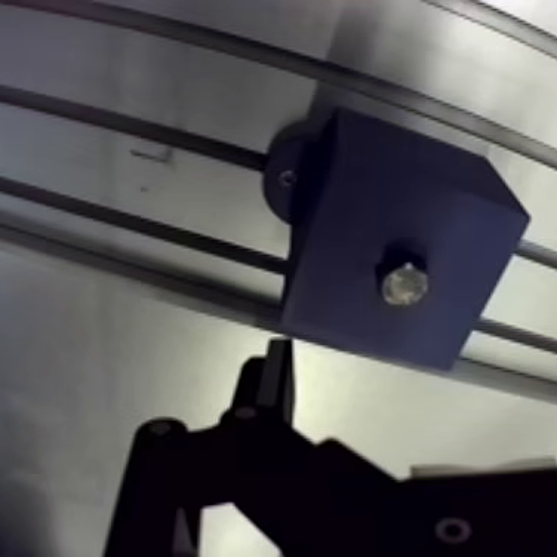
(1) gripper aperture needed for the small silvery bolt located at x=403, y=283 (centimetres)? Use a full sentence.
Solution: The width of the small silvery bolt located at x=403, y=283 is 1.7 centimeters.
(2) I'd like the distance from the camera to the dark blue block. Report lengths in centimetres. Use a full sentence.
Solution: In camera coordinates, the dark blue block has a depth of 19.2 centimeters.
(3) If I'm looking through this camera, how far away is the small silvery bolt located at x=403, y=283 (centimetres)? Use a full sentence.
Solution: From where the picture was taken, the small silvery bolt located at x=403, y=283 is about 20.0 centimeters away.
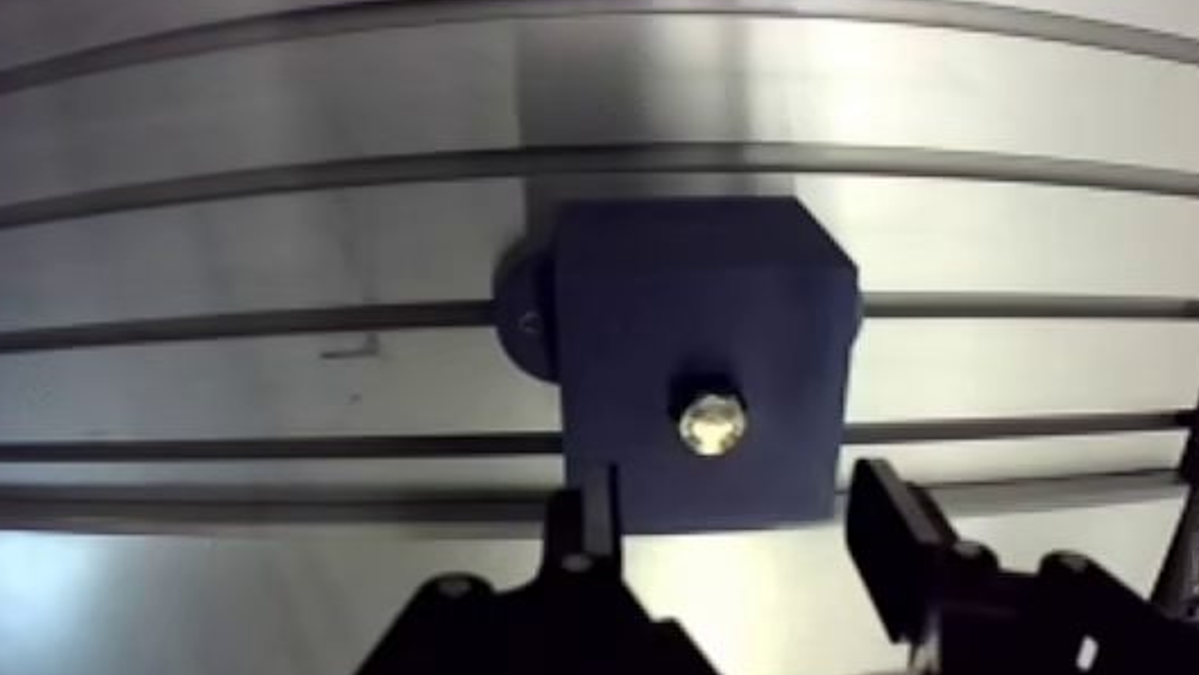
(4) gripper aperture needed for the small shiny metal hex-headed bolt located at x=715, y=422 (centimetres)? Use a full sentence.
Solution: The width of the small shiny metal hex-headed bolt located at x=715, y=422 is 1.7 centimeters.
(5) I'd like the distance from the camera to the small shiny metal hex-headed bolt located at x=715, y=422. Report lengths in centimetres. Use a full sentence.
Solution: In camera coordinates, the small shiny metal hex-headed bolt located at x=715, y=422 has a depth of 21.2 centimeters.
